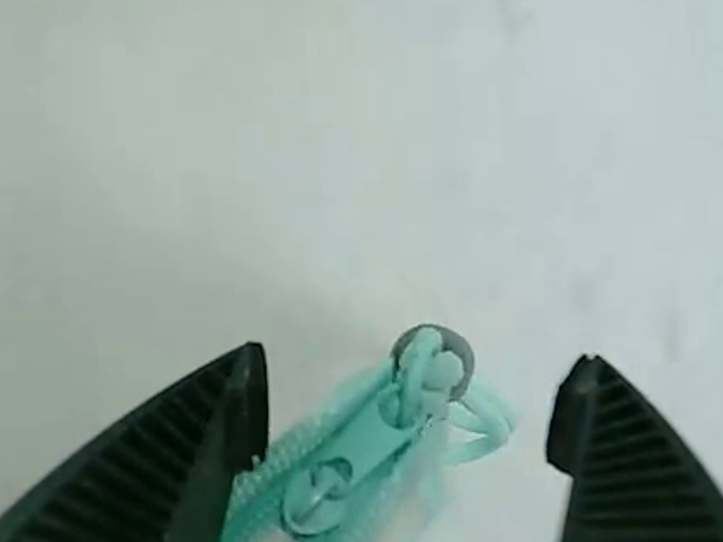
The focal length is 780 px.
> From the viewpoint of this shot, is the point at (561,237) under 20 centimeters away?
nope
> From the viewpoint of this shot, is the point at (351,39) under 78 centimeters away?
yep
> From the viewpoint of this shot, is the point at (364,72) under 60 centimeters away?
yep
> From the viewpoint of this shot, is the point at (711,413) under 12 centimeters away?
nope
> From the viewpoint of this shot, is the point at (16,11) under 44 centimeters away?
yep
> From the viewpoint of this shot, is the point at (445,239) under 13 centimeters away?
nope
